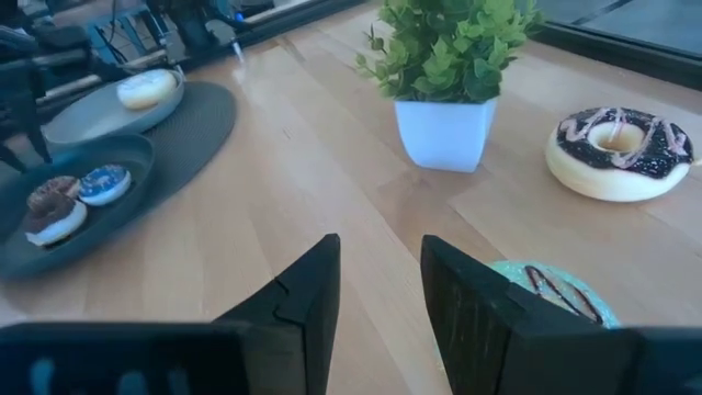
Which of the green donut seen at (559, 290) and the spot at (312, 290) is the camera farther from? Answer in a sentence.
Answer: Seen from the camera, of the green donut seen at (559, 290) and the spot at (312, 290) the further one is the green donut seen at (559, 290).
What's the 3D distance the cream donut seen at (146, 88) to the spot at (417, 354)? Answer in a sentence.
Answer: Going straight from the cream donut seen at (146, 88) to the spot at (417, 354) covers 50.9 centimetres.
What is the distance between the camera and the potted plant seen at (449, 66)? Answer in a sentence.
Answer: Seen from the camera, the potted plant seen at (449, 66) lies at a depth of 21.2 centimetres.
